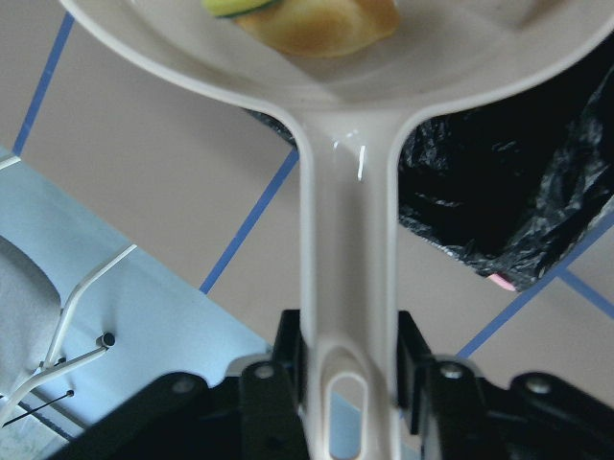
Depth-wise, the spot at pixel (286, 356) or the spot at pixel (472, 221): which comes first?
spot at pixel (286, 356)
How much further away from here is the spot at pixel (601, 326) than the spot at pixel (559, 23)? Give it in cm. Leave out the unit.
22.2
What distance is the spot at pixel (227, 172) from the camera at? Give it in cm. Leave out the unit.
40.3
